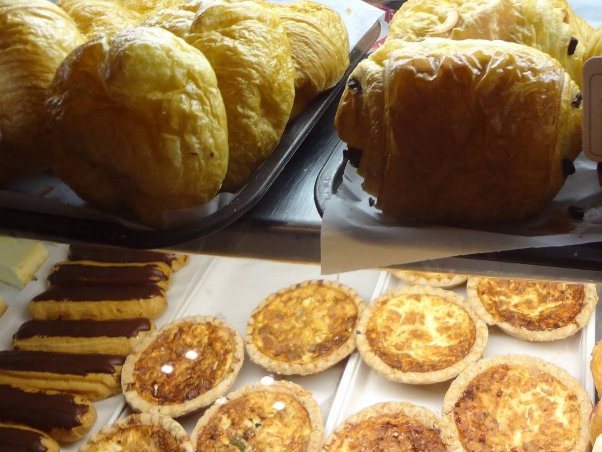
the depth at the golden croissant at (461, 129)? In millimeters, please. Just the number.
404
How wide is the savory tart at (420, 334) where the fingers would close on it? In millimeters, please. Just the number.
112
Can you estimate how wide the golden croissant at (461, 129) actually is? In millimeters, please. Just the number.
119
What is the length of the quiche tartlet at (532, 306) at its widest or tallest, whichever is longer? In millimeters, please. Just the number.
108
